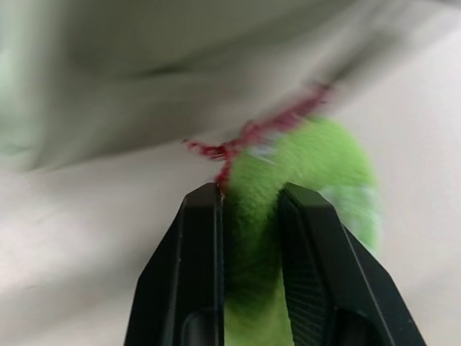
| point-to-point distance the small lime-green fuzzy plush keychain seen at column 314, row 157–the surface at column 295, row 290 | 3.4 centimetres. |
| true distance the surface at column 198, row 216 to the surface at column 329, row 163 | 4.0 centimetres. |
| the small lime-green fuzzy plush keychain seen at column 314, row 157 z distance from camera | 9.6 centimetres. |
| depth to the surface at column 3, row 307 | 9.5 centimetres. |
